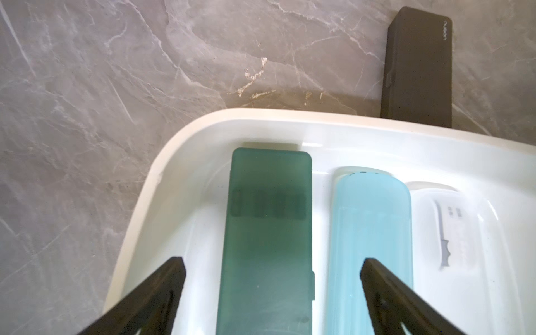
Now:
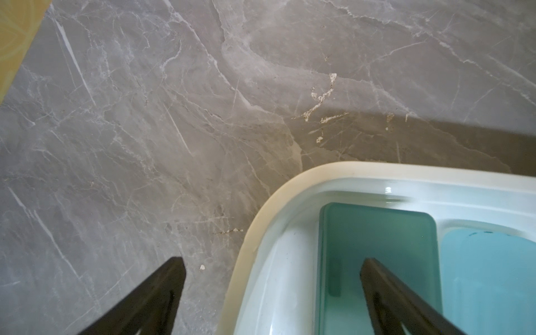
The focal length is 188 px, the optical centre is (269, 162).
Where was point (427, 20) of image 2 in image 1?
[342, 19]
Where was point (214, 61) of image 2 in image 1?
[158, 41]
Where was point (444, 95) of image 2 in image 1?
[351, 79]
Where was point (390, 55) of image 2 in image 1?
[312, 45]
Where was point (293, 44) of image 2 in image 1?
[231, 31]
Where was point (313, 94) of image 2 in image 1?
[246, 74]
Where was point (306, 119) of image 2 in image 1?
[239, 94]
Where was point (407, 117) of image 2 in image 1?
[321, 95]
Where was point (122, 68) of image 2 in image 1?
[65, 42]
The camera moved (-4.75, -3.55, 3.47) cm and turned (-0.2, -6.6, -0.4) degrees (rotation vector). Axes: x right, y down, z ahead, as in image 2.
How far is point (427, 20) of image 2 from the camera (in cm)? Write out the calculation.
In image 1: (342, 19)
Lens distortion: small, but non-square pixels can throw off triangulation
Depth: about 21.1 cm
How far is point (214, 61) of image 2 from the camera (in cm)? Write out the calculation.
In image 1: (158, 41)
Lens distortion: small, but non-square pixels can throw off triangulation
Depth: about 21.2 cm
